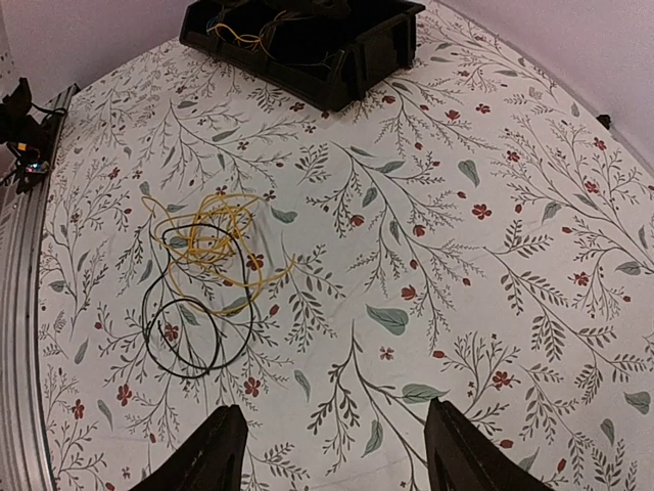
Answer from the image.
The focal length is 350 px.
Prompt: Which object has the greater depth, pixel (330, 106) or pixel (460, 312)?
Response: Pixel (330, 106)

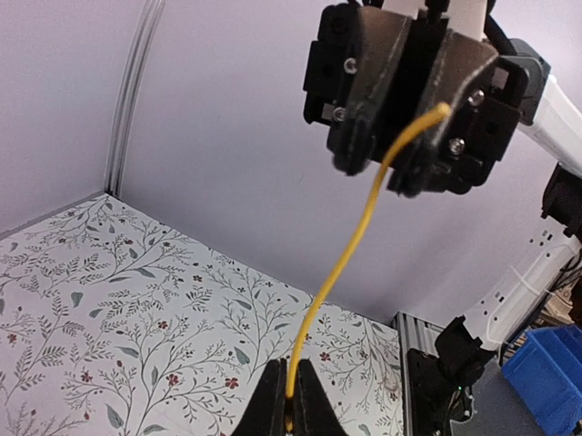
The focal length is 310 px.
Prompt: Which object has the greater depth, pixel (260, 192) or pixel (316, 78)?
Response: Pixel (260, 192)

